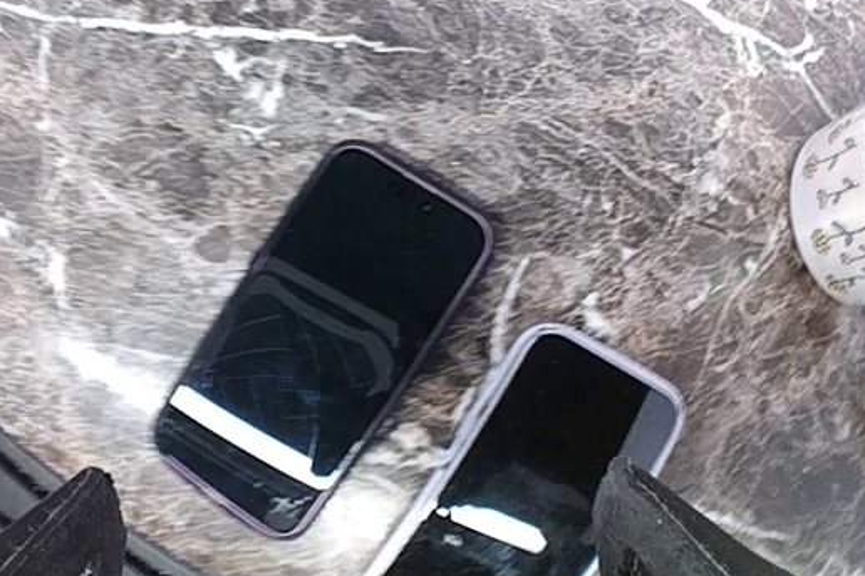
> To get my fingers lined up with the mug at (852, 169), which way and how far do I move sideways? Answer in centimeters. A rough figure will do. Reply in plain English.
The horizontal offset in the image from the tool tip to the mug at (852, 169) is 18 centimeters right.
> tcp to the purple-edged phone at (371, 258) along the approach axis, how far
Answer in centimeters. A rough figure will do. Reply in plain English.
The gripper's remaining advance to be level with the purple-edged phone at (371, 258) is 12 centimeters.
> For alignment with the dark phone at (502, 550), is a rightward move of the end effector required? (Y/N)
Y
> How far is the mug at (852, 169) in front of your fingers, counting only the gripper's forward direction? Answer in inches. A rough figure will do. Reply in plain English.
Projected onto the approach axis, the distance from the fingertips to the mug at (852, 169) comes to 4 inches.
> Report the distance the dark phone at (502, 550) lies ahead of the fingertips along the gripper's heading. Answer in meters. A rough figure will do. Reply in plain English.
Looking down the gripper's axis, the fingertips are behind the dark phone at (502, 550) by 0.05 meters.
